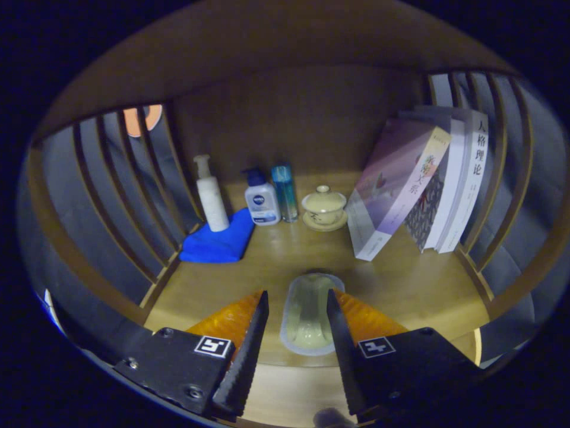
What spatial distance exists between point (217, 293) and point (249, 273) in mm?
66

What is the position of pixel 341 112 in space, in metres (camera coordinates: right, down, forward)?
(0.096, -0.208, 0.284)

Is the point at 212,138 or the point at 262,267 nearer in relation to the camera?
the point at 262,267

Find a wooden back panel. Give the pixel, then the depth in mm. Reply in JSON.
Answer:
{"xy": [297, 119], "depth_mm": 303}

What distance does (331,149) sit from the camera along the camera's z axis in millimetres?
331

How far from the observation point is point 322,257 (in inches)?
11.80

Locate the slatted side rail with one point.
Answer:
[487, 196]

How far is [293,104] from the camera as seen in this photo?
28.5 centimetres

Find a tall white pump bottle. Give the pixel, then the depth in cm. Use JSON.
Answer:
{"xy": [211, 194], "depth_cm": 37.1}

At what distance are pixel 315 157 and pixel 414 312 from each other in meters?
0.337

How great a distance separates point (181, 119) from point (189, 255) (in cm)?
32.1

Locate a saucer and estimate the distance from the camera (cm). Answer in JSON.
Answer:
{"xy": [325, 227], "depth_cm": 34.5}

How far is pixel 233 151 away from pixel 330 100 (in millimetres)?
216

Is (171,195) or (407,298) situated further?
(171,195)

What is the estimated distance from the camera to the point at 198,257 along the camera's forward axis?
1.072ft

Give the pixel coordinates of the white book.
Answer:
(472, 178)

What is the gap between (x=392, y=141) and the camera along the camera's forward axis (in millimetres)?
243

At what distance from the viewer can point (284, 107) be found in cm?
29.0

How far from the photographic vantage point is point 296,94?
10.70 inches

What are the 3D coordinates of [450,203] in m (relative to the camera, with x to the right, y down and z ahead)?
(0.230, -0.018, 0.192)

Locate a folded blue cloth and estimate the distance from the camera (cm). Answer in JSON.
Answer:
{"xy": [219, 244], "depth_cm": 33.6}

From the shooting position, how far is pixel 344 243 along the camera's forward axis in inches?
12.49

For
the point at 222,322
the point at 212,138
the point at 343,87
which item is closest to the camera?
the point at 222,322
